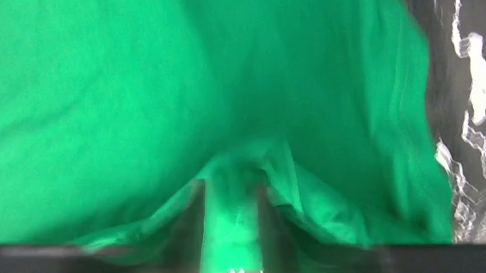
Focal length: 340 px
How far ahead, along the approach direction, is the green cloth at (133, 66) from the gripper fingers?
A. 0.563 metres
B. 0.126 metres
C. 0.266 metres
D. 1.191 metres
B

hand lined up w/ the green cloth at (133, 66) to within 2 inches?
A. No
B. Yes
A

